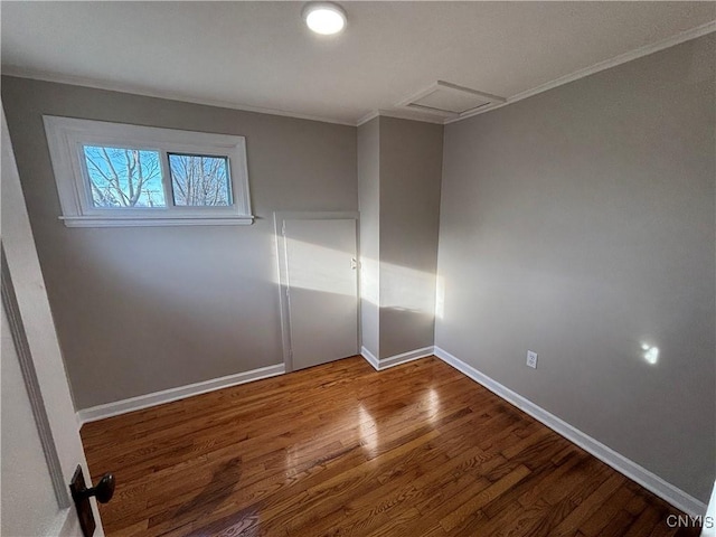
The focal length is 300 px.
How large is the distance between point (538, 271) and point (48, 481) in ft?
7.80

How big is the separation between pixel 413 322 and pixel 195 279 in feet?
6.34

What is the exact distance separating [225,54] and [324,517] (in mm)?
2350

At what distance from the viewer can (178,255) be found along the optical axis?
2221mm

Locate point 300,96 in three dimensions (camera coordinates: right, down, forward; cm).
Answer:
(-39, -118, 208)

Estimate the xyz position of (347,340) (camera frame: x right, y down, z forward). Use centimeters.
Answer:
(-11, 72, 302)

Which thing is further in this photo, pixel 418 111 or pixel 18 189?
pixel 418 111

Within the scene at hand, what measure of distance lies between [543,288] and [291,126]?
222 cm

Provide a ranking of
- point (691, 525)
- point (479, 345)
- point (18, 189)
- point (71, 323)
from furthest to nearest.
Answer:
point (479, 345) > point (71, 323) > point (691, 525) > point (18, 189)

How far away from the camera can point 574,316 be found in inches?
74.8

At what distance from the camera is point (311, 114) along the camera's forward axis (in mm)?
2457

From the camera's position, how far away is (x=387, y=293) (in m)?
2.73

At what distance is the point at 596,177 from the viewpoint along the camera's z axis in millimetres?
1716

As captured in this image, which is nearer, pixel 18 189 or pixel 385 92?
pixel 18 189

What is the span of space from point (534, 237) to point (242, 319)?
90.5 inches

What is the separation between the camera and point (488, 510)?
153cm

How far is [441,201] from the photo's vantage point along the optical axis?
2.79 metres

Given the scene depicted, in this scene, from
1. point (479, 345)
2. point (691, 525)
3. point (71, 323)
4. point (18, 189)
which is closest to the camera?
point (18, 189)

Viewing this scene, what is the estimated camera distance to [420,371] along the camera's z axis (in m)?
2.79

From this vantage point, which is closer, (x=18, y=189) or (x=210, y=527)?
(x=18, y=189)

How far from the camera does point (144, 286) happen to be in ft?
7.11

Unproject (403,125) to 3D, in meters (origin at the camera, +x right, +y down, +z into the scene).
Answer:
(0.37, -1.17, 2.50)

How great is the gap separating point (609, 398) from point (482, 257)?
118cm
